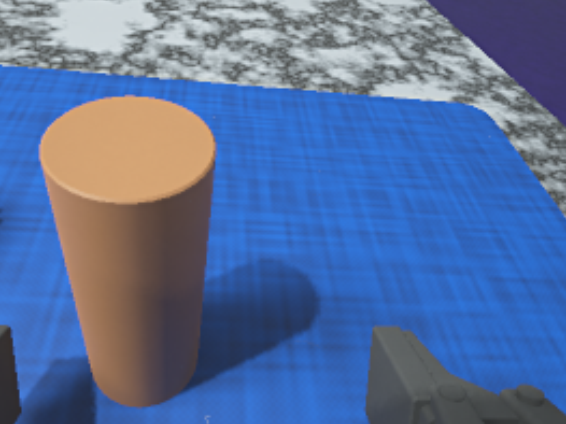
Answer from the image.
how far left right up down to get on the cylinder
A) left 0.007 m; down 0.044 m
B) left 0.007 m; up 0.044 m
B

